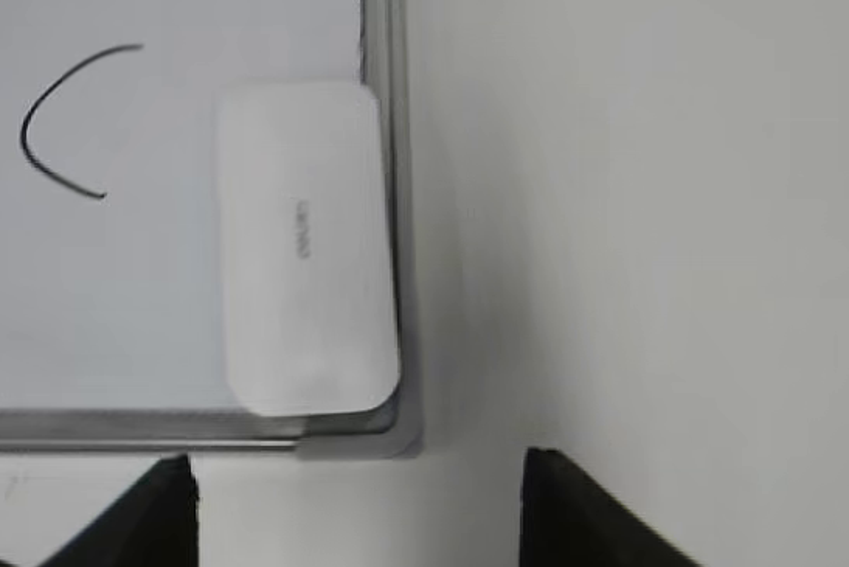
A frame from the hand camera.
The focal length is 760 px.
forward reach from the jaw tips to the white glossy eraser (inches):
6.7
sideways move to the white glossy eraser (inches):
left: 0.6
